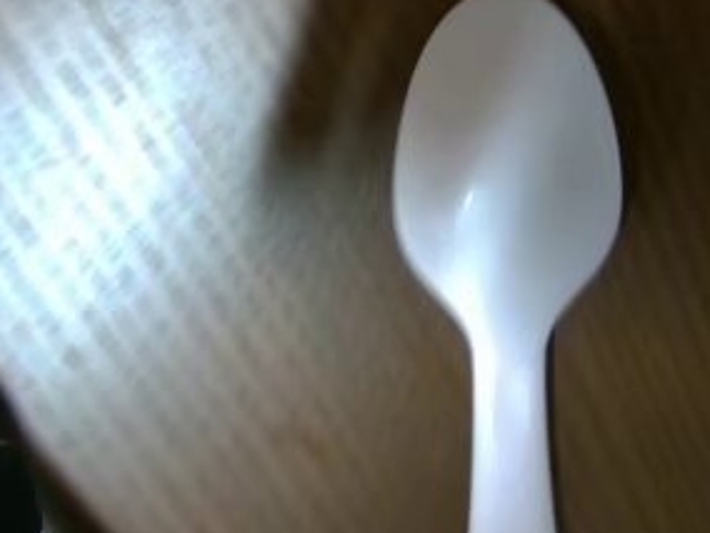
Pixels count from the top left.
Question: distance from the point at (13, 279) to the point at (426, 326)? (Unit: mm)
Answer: 71

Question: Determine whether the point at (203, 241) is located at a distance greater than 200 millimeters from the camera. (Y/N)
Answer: N.

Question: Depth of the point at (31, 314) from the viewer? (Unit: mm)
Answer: 145

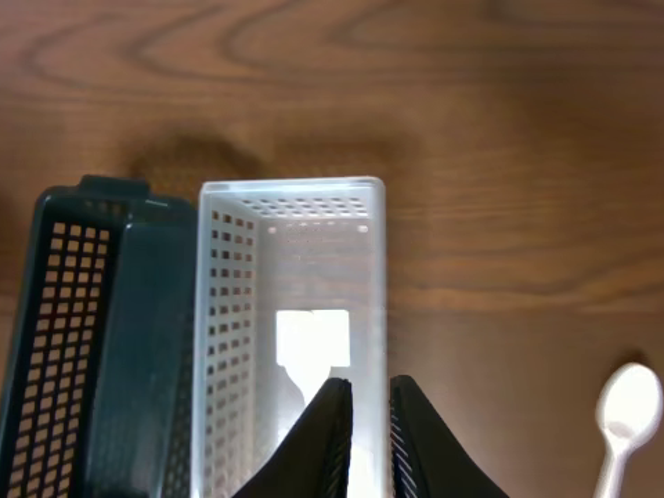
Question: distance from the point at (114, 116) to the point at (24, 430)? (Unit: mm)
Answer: 273

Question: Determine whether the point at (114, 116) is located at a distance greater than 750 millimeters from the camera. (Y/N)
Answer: N.

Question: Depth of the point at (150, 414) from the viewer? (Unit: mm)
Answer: 391

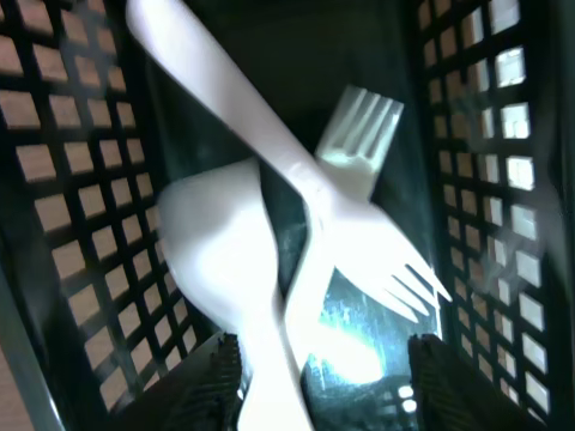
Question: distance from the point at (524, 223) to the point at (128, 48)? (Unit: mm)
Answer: 136

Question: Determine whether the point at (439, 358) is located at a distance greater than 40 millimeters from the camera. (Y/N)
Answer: Y.

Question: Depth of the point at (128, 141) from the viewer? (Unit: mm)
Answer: 133

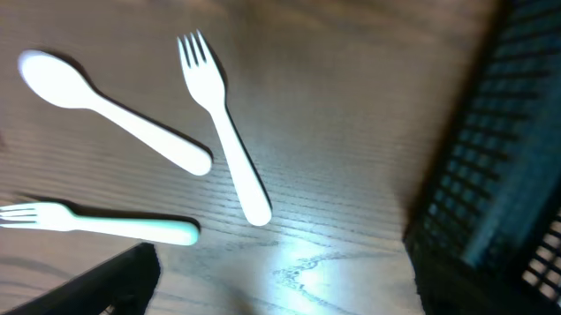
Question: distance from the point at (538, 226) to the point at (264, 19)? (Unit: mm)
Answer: 289

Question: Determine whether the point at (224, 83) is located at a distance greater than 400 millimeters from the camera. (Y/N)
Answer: N.

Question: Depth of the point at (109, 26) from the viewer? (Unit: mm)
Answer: 211

